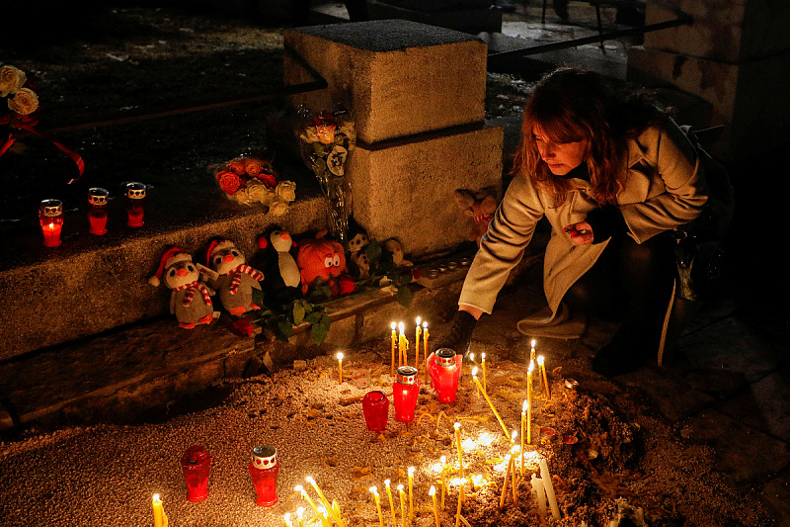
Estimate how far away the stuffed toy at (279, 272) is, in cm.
407.4
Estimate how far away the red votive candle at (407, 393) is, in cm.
335.7
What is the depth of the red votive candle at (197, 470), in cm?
287.7
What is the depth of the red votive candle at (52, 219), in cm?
360.4
